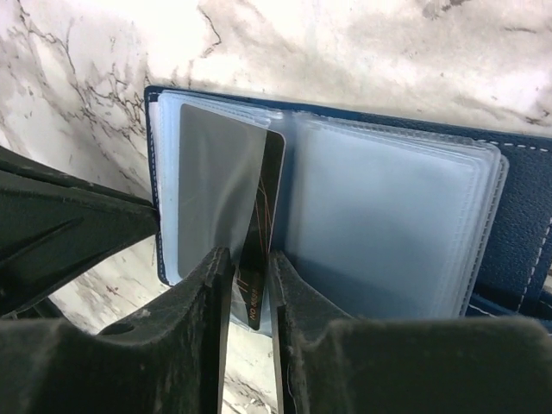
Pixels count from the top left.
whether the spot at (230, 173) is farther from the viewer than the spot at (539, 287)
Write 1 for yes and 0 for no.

1

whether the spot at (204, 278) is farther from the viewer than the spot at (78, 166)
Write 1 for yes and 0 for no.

0

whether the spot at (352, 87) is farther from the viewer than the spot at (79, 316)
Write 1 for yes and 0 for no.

0

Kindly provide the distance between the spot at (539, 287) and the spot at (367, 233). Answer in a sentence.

It's about 4.9 centimetres.

